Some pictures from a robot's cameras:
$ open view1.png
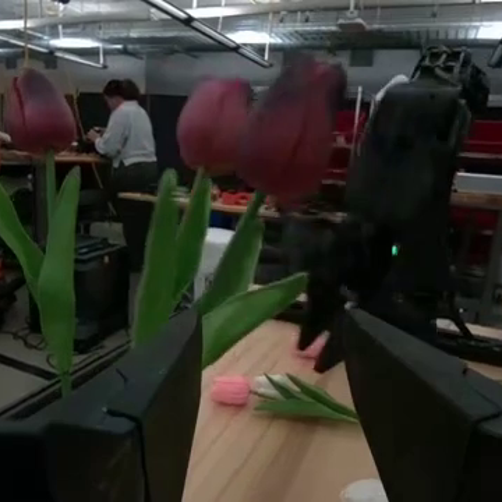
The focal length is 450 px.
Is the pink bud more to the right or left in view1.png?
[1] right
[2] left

[2] left

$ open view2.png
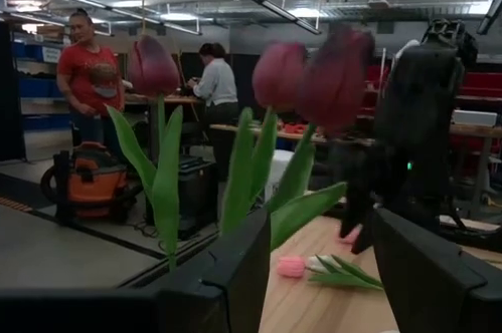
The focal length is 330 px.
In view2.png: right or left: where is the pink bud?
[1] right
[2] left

[2] left

